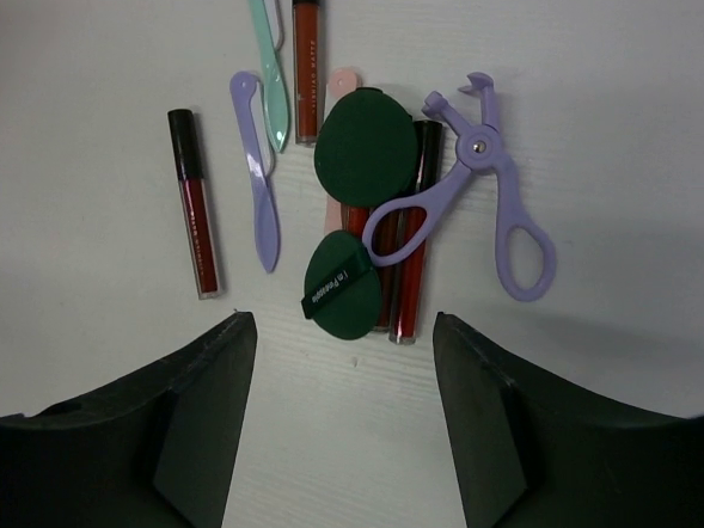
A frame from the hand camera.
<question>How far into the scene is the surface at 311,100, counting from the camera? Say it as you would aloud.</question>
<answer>twenty-three centimetres</answer>
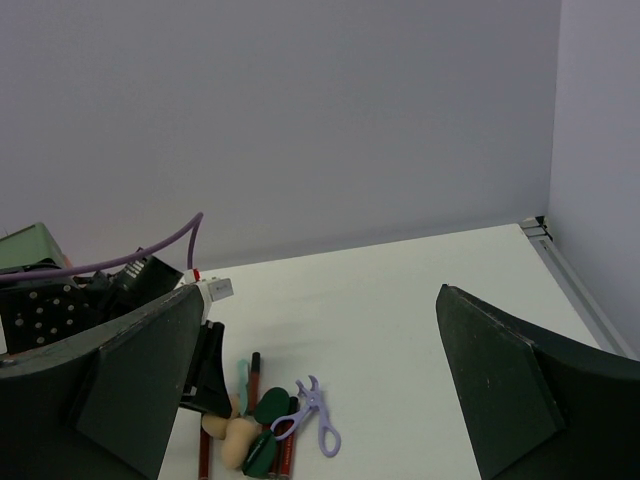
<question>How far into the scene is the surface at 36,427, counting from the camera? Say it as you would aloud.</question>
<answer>six centimetres</answer>
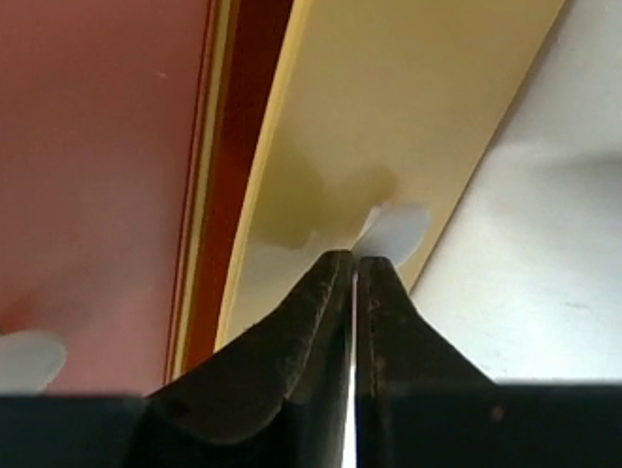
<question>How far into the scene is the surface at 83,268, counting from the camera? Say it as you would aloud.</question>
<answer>twelve centimetres</answer>
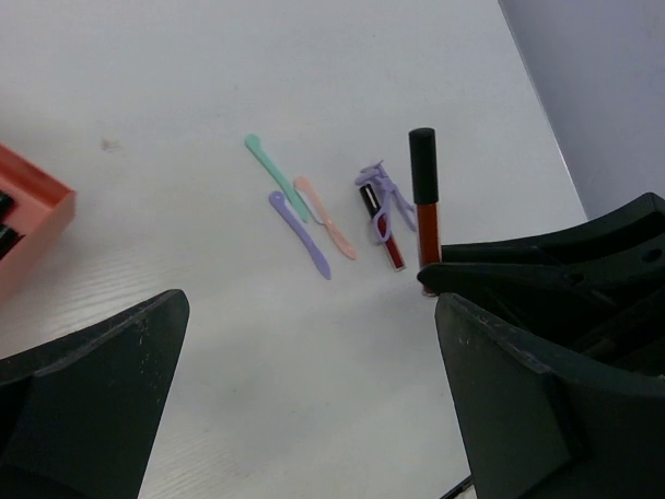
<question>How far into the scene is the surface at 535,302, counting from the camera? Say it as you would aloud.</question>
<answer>twenty-two centimetres</answer>
